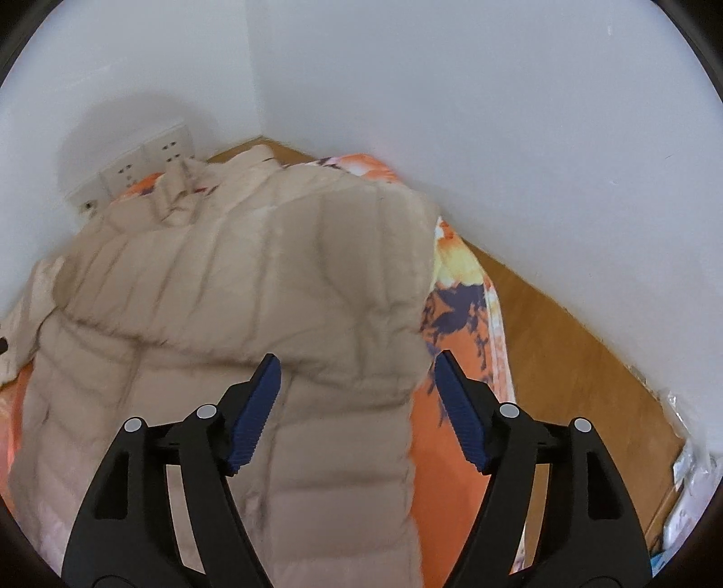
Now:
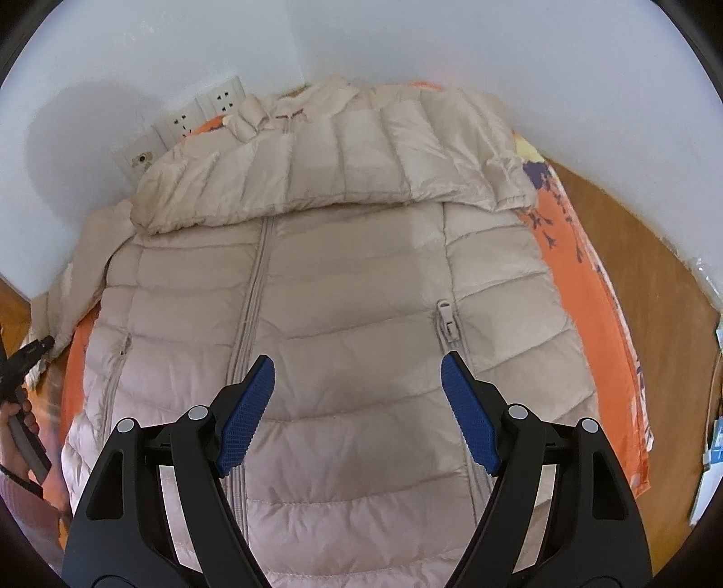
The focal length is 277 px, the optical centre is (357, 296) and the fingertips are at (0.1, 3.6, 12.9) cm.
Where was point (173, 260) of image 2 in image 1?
[76, 353]
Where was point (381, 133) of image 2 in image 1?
[259, 250]
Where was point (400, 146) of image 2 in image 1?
[269, 277]
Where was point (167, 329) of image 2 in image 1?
[67, 421]
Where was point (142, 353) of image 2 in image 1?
[53, 430]
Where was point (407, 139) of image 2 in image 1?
[280, 267]
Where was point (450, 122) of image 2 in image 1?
[338, 245]
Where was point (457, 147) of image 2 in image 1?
[336, 286]
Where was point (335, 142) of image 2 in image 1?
[208, 260]
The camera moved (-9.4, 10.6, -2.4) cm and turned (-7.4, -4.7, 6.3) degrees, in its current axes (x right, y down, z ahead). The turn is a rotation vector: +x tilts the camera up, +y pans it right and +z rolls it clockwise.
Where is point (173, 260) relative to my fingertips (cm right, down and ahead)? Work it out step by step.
Same point in image 1: (76, 353)
Lens distortion: too large to triangulate
Estimated depth ≈ 21.4 cm
Right of the camera ≈ -17.0 cm
Down from the camera ≈ -3.3 cm
Offset = (right, down, depth) − fingertips = (-17.0, -3.3, 21.4) − (0.1, 3.6, 12.9) = (-17.1, -6.9, 8.5) cm
Between the fingers? no
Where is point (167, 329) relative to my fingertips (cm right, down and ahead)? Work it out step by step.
Same point in image 1: (67, 421)
Lens distortion: too large to triangulate
Estimated depth ≈ 17.3 cm
Right of the camera ≈ -14.4 cm
Down from the camera ≈ 2.5 cm
Offset = (right, down, depth) − fingertips = (-14.4, 2.5, 17.3) − (0.1, 3.6, 12.9) = (-14.5, -1.1, 4.4) cm
Between the fingers? no
